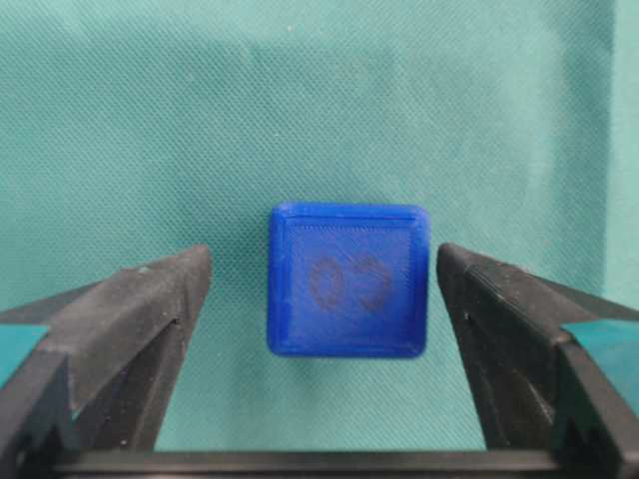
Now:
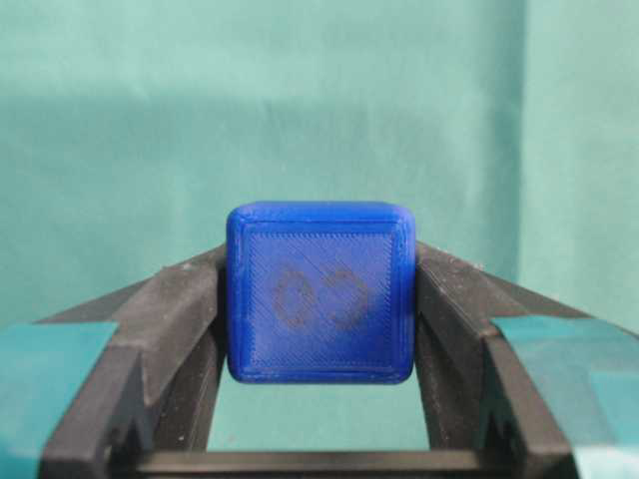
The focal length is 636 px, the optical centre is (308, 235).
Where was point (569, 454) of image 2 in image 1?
on the gripper
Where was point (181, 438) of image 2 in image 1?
on the gripper
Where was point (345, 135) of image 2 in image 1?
[363, 88]
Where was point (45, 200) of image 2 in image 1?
out of view
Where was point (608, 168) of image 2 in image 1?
out of view
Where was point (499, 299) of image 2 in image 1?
on the gripper
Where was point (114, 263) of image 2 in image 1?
[41, 266]
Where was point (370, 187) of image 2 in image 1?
[397, 161]
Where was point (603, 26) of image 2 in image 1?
out of view
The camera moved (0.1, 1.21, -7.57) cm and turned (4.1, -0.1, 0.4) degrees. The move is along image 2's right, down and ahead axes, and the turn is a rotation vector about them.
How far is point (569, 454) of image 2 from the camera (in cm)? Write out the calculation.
Same point in image 1: it moves with the camera, so can't triangulate
Depth by eye ≈ 7.4 cm
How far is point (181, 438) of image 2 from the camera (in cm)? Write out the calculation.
Same point in image 1: it moves with the camera, so can't triangulate
Depth by eye ≈ 11.6 cm
